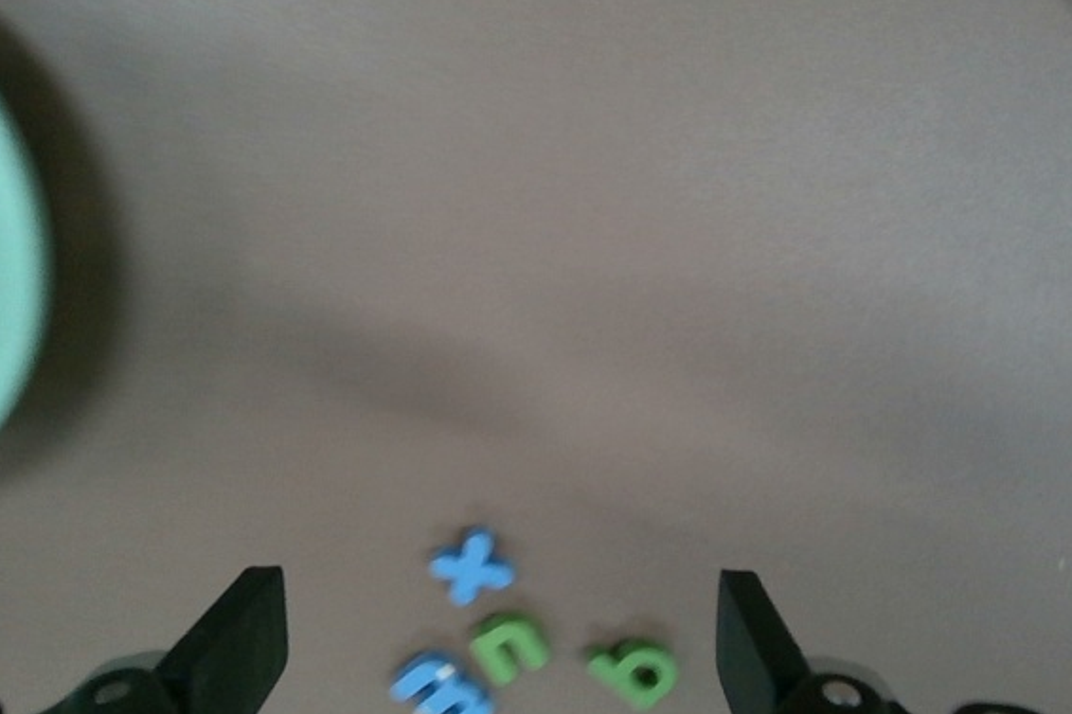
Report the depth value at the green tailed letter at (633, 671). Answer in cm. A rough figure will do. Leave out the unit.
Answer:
29
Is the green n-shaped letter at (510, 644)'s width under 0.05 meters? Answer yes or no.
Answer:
yes
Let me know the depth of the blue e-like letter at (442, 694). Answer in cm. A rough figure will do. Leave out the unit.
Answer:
29
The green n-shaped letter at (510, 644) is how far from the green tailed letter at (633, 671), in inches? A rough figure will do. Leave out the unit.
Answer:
2
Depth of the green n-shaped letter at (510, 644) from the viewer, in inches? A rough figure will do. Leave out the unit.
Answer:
11
